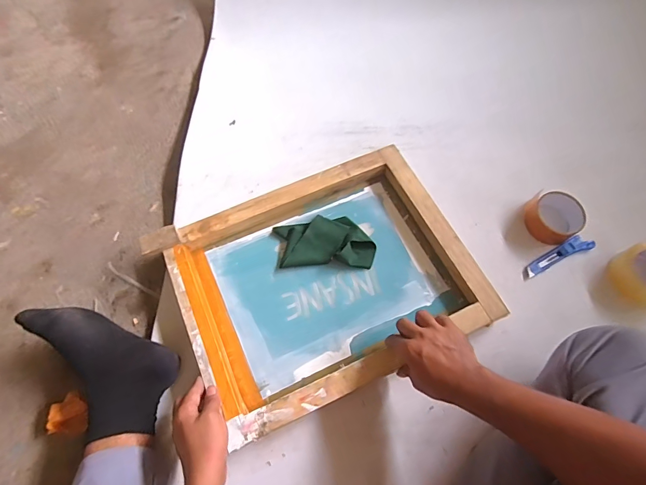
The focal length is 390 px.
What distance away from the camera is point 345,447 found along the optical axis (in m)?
0.58

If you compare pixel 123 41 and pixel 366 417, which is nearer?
pixel 366 417

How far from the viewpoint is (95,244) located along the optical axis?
72.8 centimetres

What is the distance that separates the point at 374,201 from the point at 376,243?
8.9cm

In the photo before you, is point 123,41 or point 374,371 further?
point 123,41

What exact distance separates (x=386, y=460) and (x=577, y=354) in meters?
0.30

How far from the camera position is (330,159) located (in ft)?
2.54

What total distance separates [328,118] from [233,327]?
1.564 feet

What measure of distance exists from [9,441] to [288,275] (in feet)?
1.63

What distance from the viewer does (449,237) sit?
654 millimetres

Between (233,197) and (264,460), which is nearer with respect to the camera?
(264,460)

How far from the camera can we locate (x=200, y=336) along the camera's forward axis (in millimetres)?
612

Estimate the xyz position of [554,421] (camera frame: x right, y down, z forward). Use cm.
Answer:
(23.4, 18.1, 38.8)

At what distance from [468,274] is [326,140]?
15.29 inches

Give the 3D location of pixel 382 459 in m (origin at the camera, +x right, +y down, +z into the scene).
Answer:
(0.089, 0.324, 0.576)

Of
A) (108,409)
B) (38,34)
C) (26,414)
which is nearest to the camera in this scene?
(108,409)

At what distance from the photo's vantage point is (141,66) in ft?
2.96

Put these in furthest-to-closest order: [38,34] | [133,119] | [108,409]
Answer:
[38,34] → [133,119] → [108,409]

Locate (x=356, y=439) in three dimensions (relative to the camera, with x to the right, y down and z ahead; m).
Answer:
(0.052, 0.301, 0.589)

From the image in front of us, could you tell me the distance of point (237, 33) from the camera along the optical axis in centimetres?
93.2

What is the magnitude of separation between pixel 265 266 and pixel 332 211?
164 mm

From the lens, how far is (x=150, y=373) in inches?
23.50

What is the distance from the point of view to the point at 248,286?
0.67 meters
